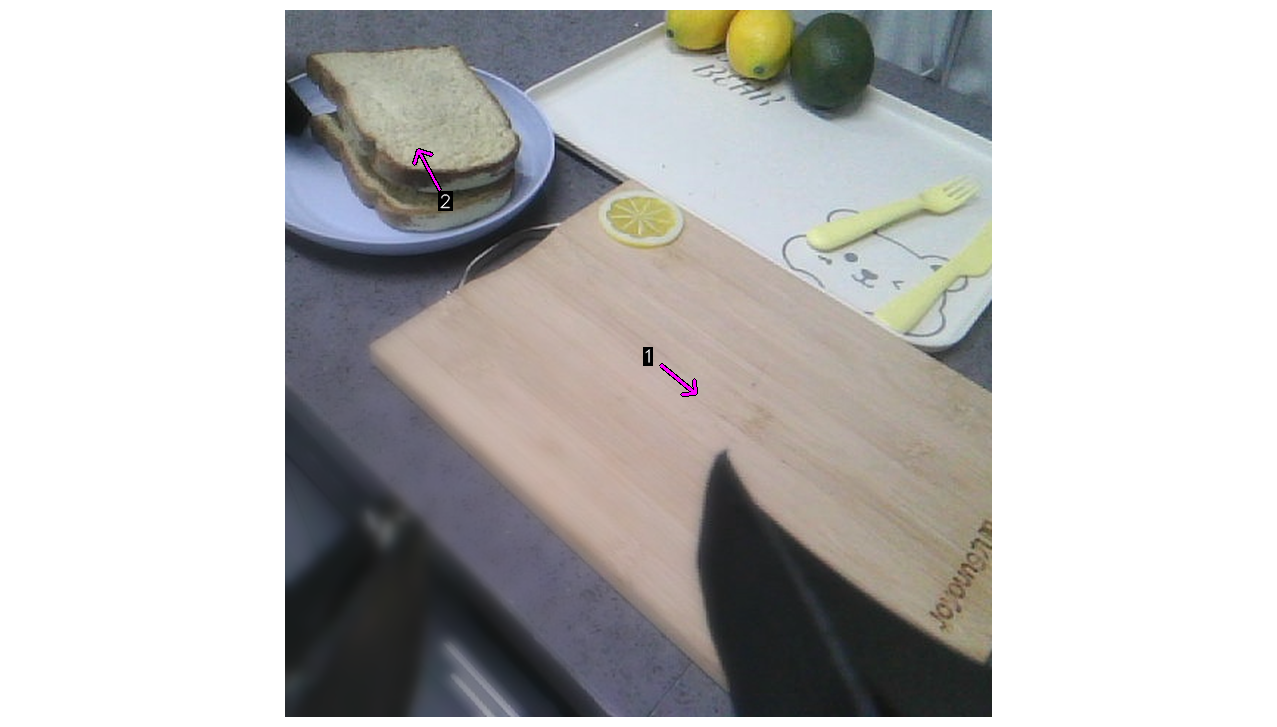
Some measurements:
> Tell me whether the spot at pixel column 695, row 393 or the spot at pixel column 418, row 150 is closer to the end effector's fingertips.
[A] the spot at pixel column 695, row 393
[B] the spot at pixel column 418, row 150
[A]
